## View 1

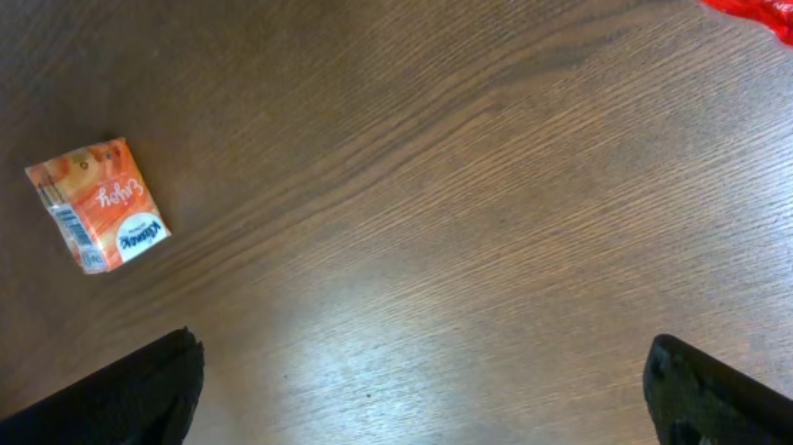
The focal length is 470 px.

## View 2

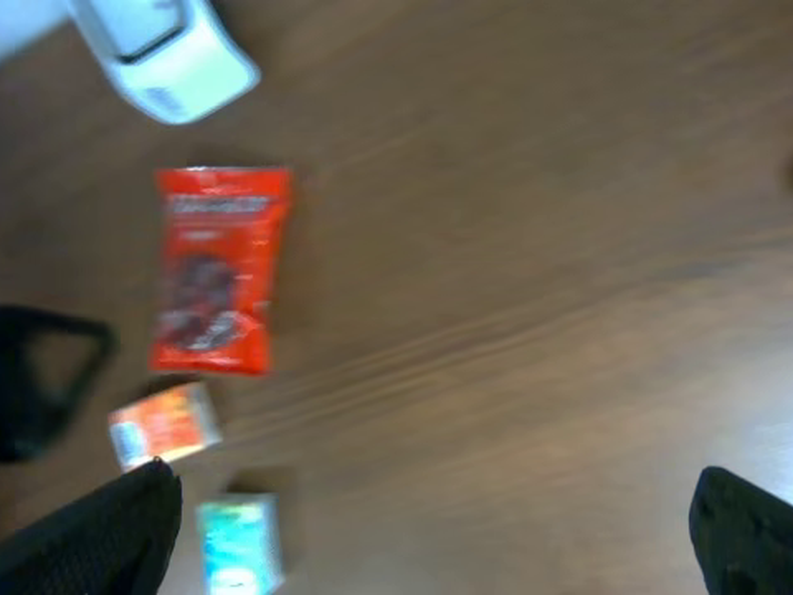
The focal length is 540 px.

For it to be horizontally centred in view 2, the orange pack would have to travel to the right.
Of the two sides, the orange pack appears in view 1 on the left.
